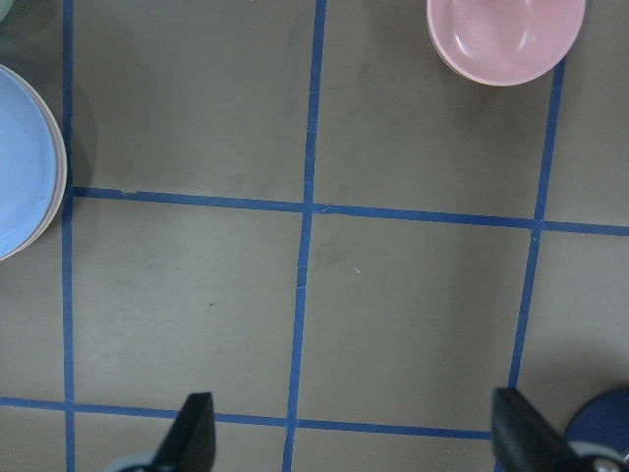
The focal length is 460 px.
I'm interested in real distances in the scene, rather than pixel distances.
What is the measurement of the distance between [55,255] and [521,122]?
496 mm

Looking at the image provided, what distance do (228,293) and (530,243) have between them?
319 millimetres

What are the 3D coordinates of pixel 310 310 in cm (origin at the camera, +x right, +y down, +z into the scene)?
(-0.7, 7.8, 48.3)

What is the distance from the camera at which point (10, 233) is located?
457 millimetres

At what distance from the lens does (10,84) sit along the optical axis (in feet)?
1.41

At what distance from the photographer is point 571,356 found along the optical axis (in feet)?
1.62

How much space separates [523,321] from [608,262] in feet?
0.35

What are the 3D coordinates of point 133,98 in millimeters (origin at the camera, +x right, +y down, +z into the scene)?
(-181, -136, 452)

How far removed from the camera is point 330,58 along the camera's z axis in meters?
0.45

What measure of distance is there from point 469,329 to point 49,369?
457mm

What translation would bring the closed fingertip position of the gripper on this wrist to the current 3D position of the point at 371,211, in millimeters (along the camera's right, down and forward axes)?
(44, -82, 309)

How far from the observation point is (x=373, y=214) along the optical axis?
1.539 ft

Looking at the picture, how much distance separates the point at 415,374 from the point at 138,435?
12.37 inches

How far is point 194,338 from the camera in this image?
0.49 meters

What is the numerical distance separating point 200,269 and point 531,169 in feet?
1.16

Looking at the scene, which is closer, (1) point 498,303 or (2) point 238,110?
(2) point 238,110

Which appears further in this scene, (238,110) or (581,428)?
(581,428)

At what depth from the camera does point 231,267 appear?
47.8 centimetres

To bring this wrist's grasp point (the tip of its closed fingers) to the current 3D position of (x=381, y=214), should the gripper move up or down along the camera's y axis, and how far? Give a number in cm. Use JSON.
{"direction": "up", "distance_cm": 7.9}

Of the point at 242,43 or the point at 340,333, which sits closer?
the point at 242,43

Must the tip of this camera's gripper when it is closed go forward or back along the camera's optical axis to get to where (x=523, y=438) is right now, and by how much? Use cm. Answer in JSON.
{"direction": "back", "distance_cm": 3.6}

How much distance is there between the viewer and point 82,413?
1.658 ft

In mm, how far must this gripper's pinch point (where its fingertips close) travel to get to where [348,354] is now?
338

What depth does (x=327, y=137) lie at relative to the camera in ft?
1.50

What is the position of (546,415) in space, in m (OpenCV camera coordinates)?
(0.255, 0.199, 0.504)
